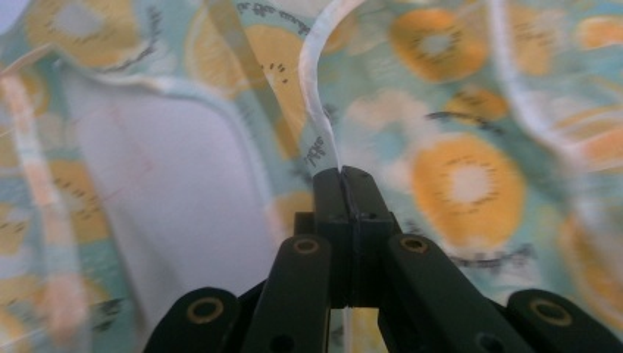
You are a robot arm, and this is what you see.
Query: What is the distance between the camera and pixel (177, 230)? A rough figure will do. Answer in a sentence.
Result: From where the picture was taken, pixel (177, 230) is about 13 centimeters away.
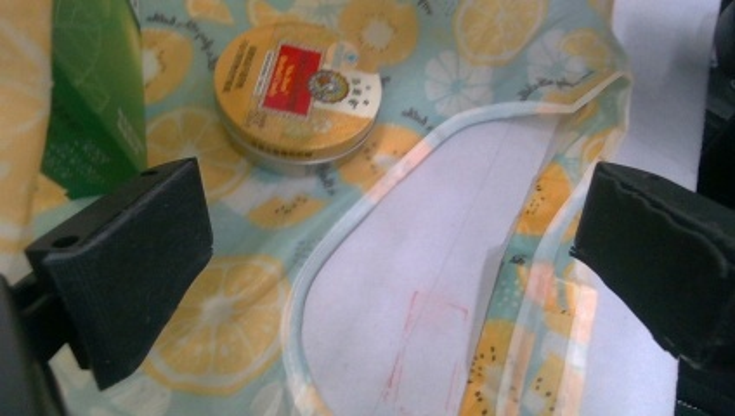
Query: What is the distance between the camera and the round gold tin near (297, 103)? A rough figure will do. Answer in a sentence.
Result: From where the picture was taken, the round gold tin near (297, 103) is about 16 centimeters away.
